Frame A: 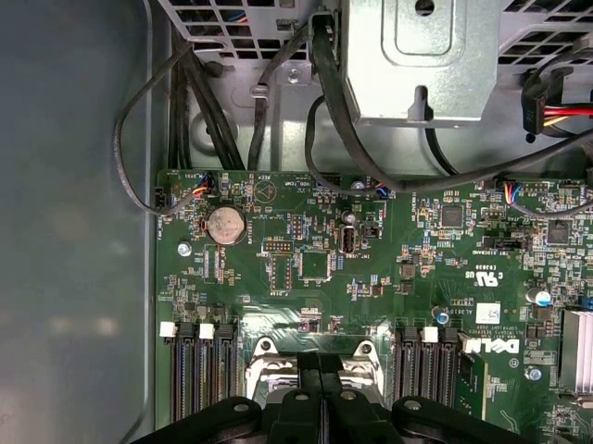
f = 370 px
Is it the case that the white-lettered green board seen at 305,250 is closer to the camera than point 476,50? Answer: no
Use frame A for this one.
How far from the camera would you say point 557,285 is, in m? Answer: It's about 0.199 meters away.
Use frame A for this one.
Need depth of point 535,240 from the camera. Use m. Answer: Point 535,240 sits about 0.198 meters away.
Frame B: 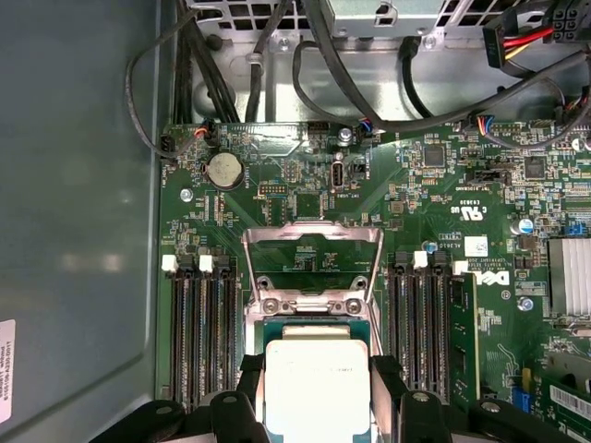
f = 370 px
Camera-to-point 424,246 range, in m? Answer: Close to 0.208 meters.
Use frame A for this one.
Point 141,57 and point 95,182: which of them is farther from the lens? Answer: That would be point 141,57.
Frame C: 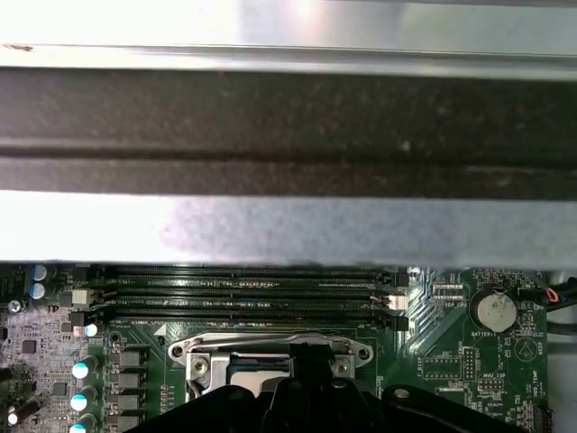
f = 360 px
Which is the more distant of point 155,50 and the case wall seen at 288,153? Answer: Point 155,50 is the more distant one.
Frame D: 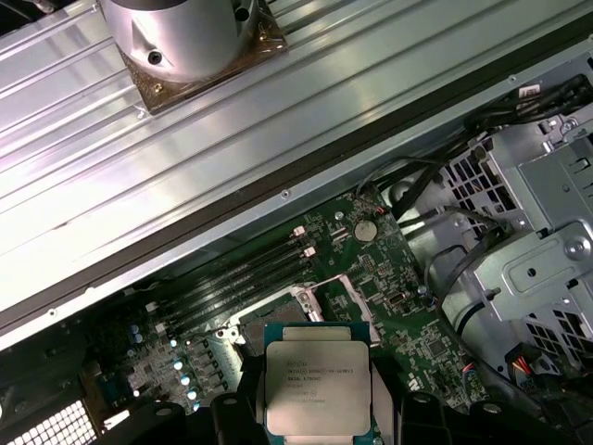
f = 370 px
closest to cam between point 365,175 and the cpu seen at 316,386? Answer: The cpu seen at 316,386 is in front.
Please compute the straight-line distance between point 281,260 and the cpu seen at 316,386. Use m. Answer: Around 0.195 meters, point to point.
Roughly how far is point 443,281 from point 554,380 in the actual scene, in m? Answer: ~0.116 meters
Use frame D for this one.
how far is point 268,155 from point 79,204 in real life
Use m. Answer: That's roughly 0.198 meters.
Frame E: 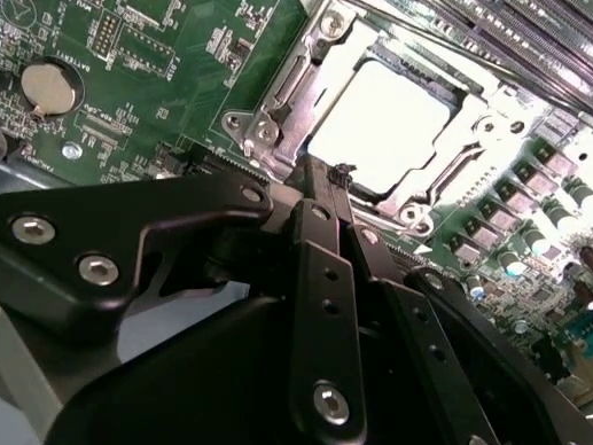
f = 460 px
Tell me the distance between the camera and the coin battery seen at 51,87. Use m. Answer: Estimated at 0.164 meters.
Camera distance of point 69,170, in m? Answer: I'd say 0.191 meters.
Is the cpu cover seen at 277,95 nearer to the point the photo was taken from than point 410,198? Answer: yes
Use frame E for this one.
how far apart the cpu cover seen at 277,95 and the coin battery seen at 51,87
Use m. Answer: They're about 0.085 meters apart.
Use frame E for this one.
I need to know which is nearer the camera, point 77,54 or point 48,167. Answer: Point 77,54 is closest.
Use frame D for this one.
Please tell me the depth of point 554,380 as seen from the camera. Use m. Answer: That's 0.248 meters.
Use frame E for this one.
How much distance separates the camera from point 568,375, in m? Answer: That's 0.219 meters.
